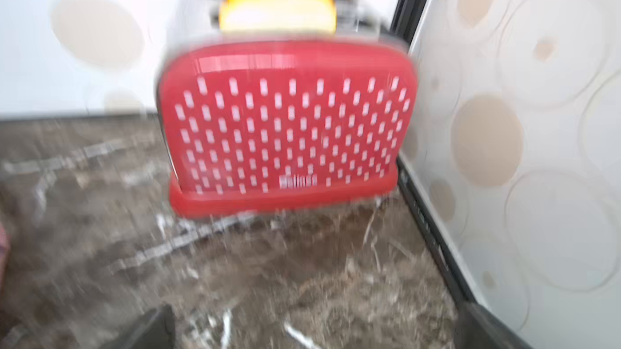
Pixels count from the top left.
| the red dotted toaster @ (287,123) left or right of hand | left |
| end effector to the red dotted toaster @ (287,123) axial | 0.196 m |
